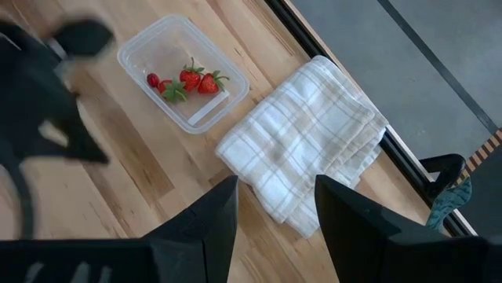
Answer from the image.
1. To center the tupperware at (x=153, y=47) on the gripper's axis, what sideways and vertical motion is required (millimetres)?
left by 178 millimetres; up by 55 millimetres
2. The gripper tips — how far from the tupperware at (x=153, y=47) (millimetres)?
385 millimetres
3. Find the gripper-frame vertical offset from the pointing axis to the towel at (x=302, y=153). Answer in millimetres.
down by 99 millimetres
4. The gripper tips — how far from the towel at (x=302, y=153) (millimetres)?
291 millimetres
